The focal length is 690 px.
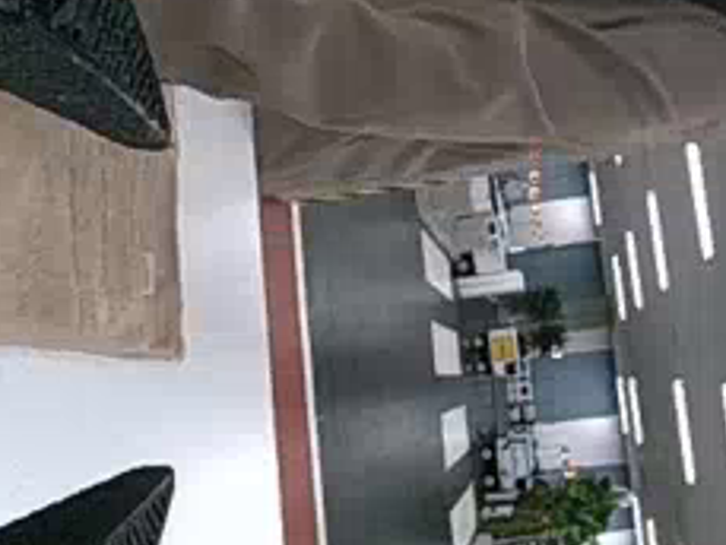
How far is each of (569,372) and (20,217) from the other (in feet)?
31.907

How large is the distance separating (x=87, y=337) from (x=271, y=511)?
31.0 centimetres

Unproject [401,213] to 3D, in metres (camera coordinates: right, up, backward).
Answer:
(0.347, 0.508, -6.056)

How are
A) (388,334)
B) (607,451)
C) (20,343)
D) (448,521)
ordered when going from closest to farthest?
(20,343)
(388,334)
(448,521)
(607,451)

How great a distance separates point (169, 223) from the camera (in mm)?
539

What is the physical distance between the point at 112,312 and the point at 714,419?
715.7cm

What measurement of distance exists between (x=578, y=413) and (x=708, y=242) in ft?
13.483

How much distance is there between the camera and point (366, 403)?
165.09 inches

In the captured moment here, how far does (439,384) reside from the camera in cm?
684.4

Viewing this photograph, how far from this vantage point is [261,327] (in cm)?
70.3

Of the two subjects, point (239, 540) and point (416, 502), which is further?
point (416, 502)

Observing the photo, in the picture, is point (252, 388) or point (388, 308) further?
point (388, 308)

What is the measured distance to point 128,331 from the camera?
0.470m

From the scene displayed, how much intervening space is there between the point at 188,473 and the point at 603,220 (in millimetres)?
9500

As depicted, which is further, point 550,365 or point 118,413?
point 550,365

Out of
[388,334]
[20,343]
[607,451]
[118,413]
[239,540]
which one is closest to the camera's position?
[20,343]

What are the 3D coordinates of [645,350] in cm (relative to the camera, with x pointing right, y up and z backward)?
(359.6, -98.7, -840.2)

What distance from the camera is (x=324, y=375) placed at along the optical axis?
353.6 cm

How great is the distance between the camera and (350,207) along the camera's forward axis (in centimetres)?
447.3

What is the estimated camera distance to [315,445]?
323.4cm

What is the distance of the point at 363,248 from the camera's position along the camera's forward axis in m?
4.645

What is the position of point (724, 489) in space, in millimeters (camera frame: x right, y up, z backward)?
(3558, -2140, -6331)

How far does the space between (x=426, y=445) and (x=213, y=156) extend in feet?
17.865
